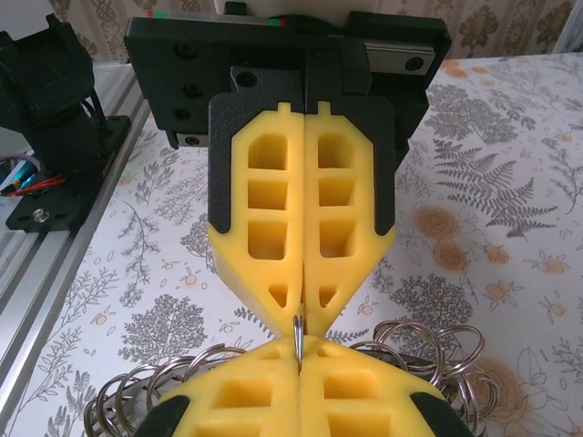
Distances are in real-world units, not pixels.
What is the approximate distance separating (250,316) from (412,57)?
0.686ft

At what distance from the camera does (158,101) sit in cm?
12.1

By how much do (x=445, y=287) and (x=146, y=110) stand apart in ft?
1.462

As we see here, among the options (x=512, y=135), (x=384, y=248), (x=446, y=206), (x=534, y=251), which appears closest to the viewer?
(x=384, y=248)

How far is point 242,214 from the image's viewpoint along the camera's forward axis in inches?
3.70

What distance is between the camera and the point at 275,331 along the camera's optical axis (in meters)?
0.098

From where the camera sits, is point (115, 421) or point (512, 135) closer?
point (115, 421)

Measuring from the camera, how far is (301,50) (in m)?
0.107

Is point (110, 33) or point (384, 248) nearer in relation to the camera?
point (384, 248)

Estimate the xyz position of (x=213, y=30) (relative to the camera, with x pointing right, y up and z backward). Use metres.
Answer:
(-0.024, 0.056, -0.105)

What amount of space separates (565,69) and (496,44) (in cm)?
15.1

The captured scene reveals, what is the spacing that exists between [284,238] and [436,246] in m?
0.246

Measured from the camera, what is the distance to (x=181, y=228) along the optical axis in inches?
13.20

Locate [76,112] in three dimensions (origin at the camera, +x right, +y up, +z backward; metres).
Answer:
(-0.219, 0.106, -0.354)

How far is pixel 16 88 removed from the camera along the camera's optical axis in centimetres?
29.5

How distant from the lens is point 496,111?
46.1 centimetres

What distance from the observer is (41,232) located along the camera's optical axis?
339 mm
